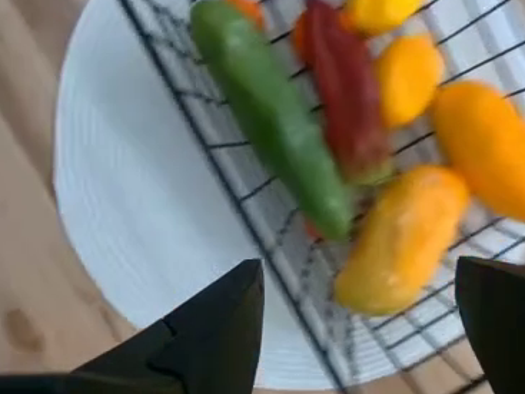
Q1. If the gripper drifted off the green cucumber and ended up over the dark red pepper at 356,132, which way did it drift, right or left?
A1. Right

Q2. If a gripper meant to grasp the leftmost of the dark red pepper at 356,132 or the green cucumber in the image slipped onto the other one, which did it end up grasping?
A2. The dark red pepper

